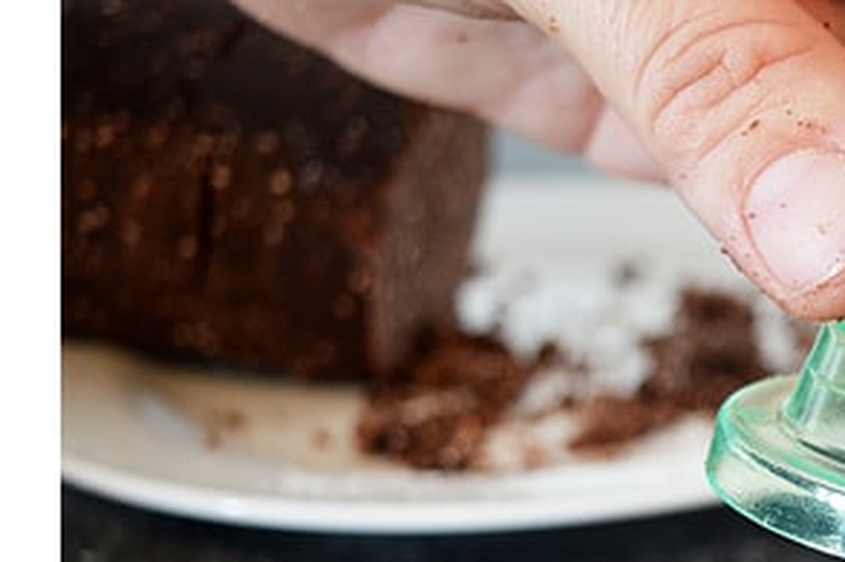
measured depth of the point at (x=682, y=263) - 21.3 inches
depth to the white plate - 18.8 inches
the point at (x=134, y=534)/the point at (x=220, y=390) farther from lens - the point at (x=220, y=390)
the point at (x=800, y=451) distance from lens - 12.4 inches
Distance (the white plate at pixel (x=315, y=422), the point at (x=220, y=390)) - 0.8 inches
